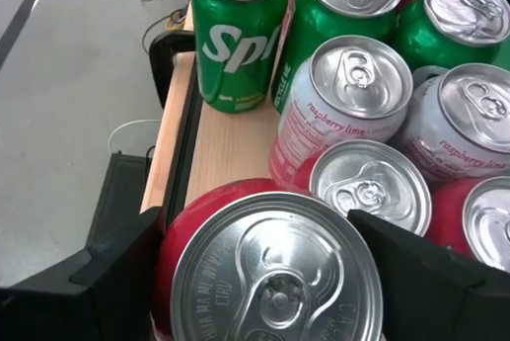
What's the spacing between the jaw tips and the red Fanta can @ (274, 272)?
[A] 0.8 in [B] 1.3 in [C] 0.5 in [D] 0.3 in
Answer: B
